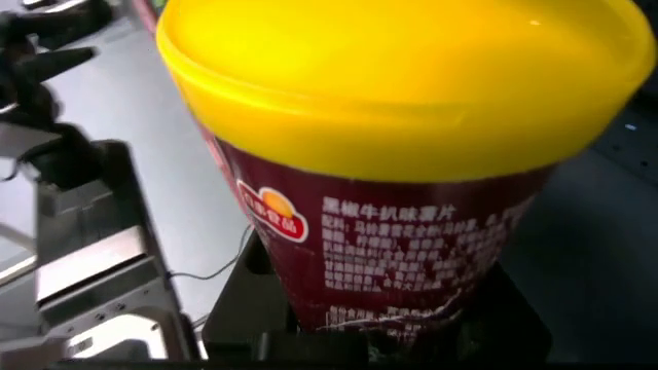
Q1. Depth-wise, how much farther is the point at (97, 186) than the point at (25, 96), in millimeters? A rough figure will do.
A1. around 102 mm

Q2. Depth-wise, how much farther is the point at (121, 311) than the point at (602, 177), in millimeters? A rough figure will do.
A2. around 124 mm

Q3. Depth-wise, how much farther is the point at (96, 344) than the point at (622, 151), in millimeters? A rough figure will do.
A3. around 95 mm

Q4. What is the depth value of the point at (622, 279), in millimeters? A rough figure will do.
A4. around 255 mm

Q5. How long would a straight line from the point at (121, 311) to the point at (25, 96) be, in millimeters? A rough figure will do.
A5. around 290 mm

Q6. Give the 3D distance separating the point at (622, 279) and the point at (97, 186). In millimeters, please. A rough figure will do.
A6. around 630 mm

